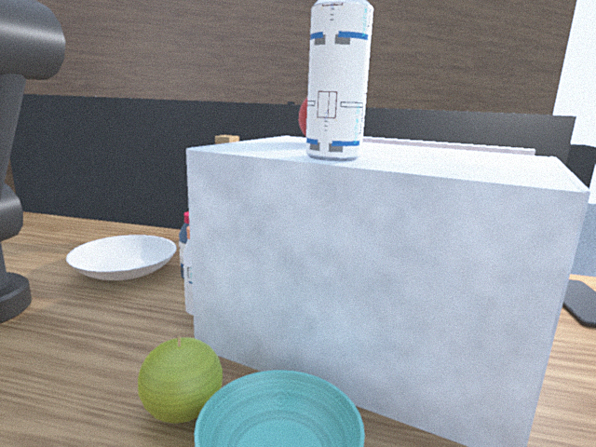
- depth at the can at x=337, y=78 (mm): 345
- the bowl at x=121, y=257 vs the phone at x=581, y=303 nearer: phone
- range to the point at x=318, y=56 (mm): 347
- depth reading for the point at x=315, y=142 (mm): 368
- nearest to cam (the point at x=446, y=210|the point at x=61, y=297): point at x=446, y=210
